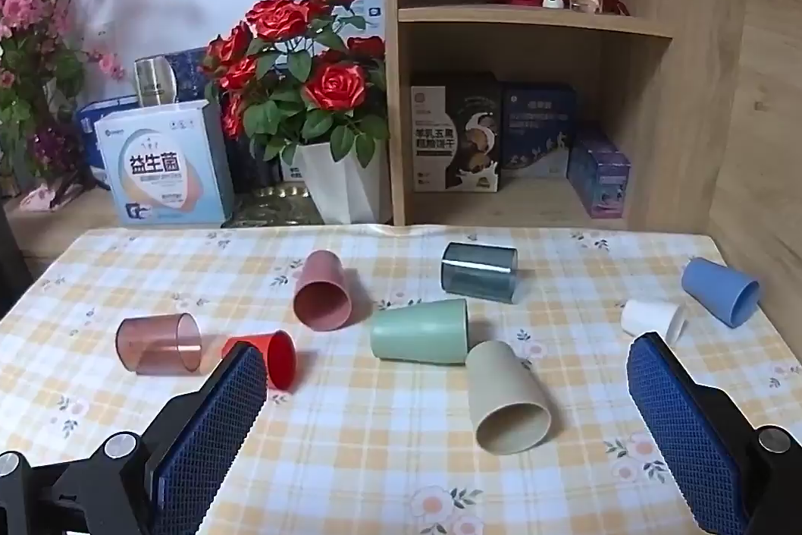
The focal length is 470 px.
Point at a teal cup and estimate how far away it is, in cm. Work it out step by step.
Position in the image: (418, 333)
Edge pixels: (371, 331), (467, 331)
Size in pixels = 467 − 371 = 96 px
Physical size ≈ 10.5 cm
Distance from the camera = focal length × physical size / size in pixels = 470 × 10.5 / 96 = 51.4 cm
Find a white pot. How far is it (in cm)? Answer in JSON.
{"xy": [351, 193], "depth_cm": 74.8}
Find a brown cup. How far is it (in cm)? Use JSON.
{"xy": [321, 299], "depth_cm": 59.1}
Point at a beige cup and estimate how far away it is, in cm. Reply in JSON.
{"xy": [507, 402], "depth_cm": 38.0}
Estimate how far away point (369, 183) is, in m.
0.752
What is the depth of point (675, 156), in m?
0.702
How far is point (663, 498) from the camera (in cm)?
34.2
